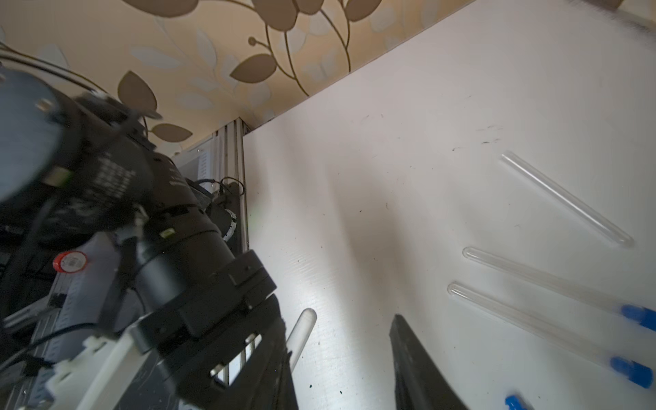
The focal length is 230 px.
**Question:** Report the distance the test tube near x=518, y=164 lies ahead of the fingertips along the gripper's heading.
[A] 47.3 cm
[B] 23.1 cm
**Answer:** [B] 23.1 cm

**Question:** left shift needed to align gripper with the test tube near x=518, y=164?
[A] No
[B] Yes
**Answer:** [A] No

